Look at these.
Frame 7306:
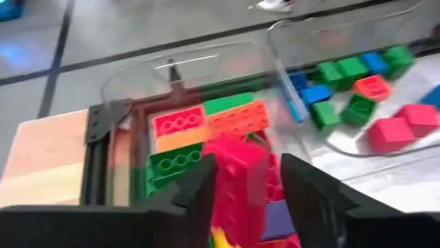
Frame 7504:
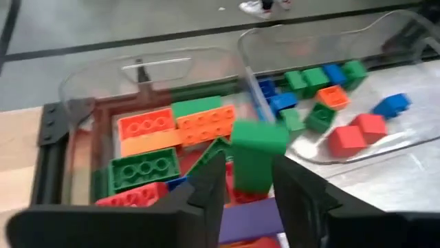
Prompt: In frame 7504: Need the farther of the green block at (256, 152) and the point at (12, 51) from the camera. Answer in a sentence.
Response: Between the green block at (256, 152) and the point at (12, 51), the one lying at greater depth is the point at (12, 51).

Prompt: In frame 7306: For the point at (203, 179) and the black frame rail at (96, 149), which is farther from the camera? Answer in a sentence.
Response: Of the point at (203, 179) and the black frame rail at (96, 149), the one with the larger depth is the black frame rail at (96, 149).

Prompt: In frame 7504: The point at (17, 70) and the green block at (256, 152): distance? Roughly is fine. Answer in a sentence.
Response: The real-world distance between the point at (17, 70) and the green block at (256, 152) is approximately 1.92 m.

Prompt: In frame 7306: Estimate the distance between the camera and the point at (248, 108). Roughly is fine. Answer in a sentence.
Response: The range from the camera to the point at (248, 108) is 0.25 m.

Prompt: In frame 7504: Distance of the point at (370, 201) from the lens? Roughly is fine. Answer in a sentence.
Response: The camera is separated from the point at (370, 201) by 0.27 m.

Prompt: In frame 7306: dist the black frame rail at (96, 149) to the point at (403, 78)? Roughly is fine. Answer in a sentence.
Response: The point at (403, 78) lies at a distance from the black frame rail at (96, 149) of about 0.44 m.

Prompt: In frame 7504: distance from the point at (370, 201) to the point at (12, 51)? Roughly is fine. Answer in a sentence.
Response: Between the point at (370, 201) and the point at (12, 51), the distance is 2.16 m.

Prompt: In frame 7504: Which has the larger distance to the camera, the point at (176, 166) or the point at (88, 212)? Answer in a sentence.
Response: Comparing the point at (176, 166) with the point at (88, 212), the object at greater depth is the point at (176, 166).

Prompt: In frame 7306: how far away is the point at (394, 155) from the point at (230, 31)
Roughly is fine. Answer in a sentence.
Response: The point at (394, 155) lies at a distance from the point at (230, 31) of about 1.71 m.

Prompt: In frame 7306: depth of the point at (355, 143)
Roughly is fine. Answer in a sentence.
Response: From where the picture was taken, the point at (355, 143) is about 0.28 m away.

